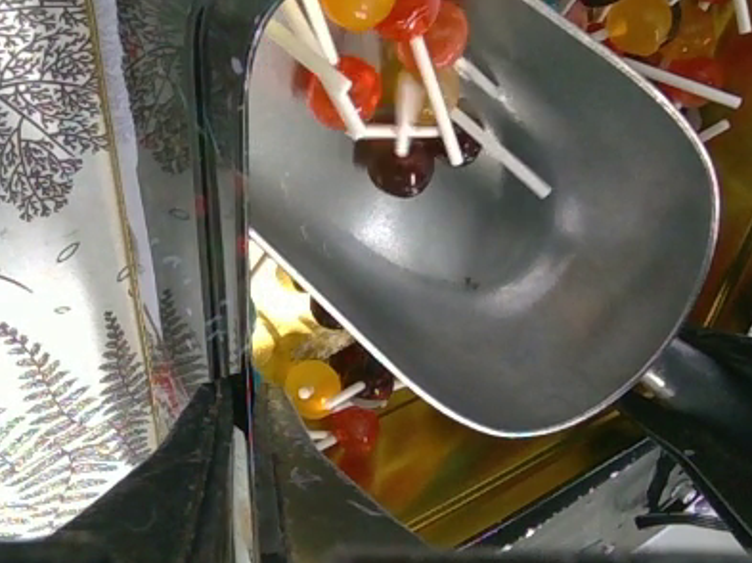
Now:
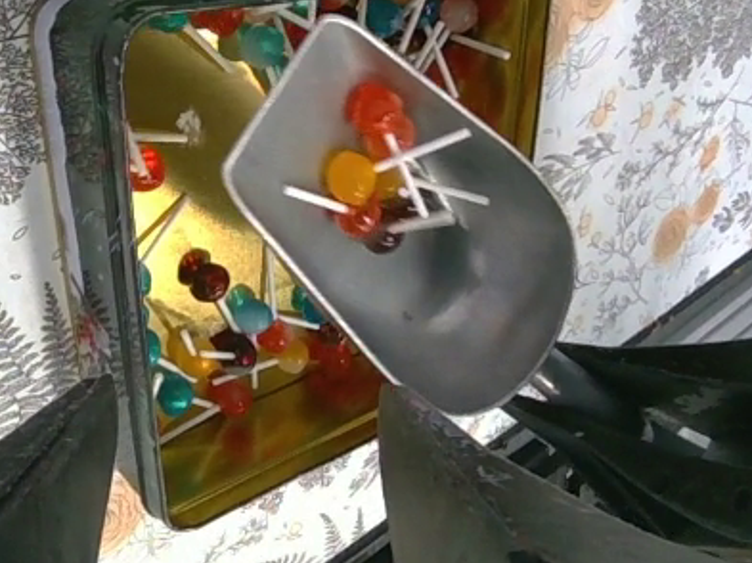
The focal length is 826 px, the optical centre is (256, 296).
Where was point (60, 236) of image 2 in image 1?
[127, 251]
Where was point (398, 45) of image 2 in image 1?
out of view
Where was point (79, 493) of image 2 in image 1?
on the gripper
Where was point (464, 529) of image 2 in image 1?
on the gripper
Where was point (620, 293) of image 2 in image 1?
out of view
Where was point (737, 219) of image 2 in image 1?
out of view
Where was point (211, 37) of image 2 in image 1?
out of view
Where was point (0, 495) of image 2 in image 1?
on the gripper
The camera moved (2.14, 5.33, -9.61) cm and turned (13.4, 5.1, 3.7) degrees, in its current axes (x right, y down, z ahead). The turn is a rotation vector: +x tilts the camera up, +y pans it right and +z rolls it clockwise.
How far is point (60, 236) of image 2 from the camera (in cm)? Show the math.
In image 1: (127, 251)
Lens distortion: small
Without the rotation = (127, 251) rotated by (-13.4, -5.1, -3.7) degrees = (51, 458)
Shift in y = 458 - 236 = 222 px
Pixels from centre = 458 - 296 = 162 px
Depth = (focal length * move down - pixels from centre * move ahead) / shift = (826 * 5.33 - 162 * (-9.61)) / 222 = (4402.58 - (-1556.82)) / 222 = 5959.4 / 222 = 26.8 cm
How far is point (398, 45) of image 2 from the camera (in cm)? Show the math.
In image 1: out of view, so can't triangulate
Depth ≈ 29.8 cm
